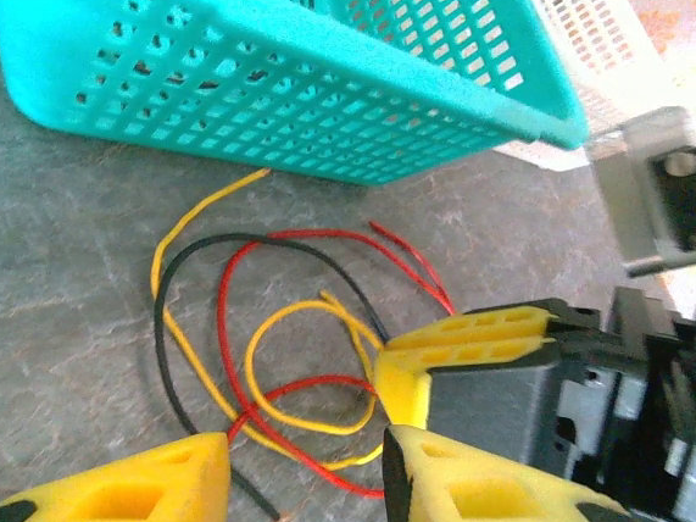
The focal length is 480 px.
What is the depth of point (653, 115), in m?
0.114
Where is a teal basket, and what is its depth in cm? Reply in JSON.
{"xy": [374, 82], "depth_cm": 13.4}
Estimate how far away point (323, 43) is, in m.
0.121
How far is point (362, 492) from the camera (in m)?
0.199
